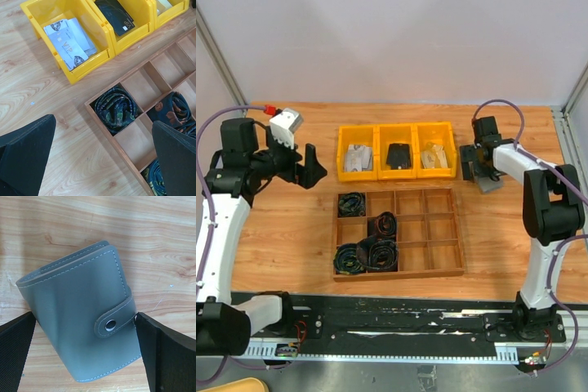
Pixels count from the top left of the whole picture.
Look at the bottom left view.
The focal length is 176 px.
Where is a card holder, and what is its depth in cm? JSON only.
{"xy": [80, 302], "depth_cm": 12.6}
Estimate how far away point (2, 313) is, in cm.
14.8
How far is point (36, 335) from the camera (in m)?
0.16
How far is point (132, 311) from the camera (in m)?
0.14
